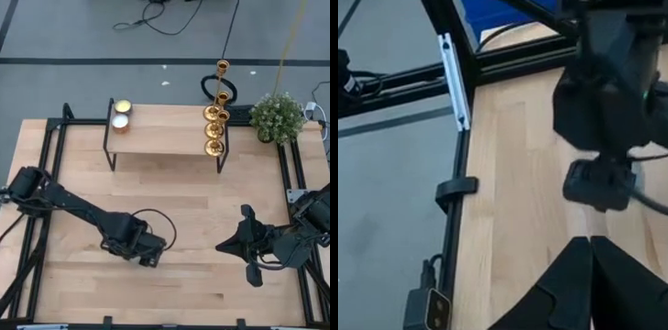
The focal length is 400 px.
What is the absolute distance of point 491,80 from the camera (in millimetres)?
704

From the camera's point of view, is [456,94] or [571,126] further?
[456,94]

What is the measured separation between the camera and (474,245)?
1.603 feet

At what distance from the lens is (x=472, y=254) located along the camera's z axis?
48.0 cm

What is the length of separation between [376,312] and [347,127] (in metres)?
1.22

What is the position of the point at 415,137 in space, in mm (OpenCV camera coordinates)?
(-438, -138, 2093)

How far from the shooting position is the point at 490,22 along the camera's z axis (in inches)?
87.39

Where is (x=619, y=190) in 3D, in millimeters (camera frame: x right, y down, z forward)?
(94, 20, 309)

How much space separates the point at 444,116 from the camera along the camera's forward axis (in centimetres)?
214.0

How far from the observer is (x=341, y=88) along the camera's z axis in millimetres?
732

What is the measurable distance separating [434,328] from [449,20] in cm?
44.9

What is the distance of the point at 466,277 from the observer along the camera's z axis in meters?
0.46

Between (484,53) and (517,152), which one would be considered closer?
(517,152)

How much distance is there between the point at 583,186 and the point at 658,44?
0.395 feet

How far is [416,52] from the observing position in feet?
8.55

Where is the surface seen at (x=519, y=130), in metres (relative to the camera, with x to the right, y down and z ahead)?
(0.027, -0.052, 0.605)

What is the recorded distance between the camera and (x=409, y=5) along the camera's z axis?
10.282ft

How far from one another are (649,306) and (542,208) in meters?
0.43

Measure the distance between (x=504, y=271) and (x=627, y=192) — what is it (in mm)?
199

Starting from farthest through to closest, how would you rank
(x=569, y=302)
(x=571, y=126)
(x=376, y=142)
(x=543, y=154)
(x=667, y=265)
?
(x=376, y=142) → (x=543, y=154) → (x=667, y=265) → (x=571, y=126) → (x=569, y=302)

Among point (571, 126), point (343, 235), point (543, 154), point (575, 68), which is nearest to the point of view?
point (575, 68)

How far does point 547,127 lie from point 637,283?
52.4 cm

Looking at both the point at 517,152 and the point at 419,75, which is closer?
the point at 517,152
